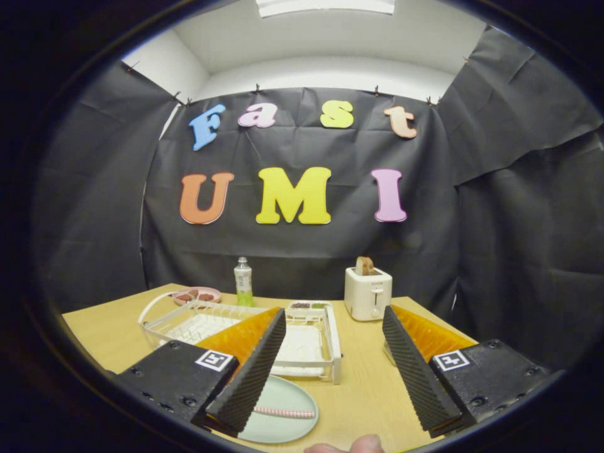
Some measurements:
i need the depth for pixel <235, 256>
roughly 35.5 inches

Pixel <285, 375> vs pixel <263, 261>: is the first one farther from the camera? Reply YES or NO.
NO

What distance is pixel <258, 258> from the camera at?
roughly 35.4 inches

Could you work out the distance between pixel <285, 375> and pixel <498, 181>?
roughly 41.3 inches

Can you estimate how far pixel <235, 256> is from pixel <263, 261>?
roughly 5.5 inches

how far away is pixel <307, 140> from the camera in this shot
roughly 36.4 inches

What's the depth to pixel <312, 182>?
roughly 36.5 inches

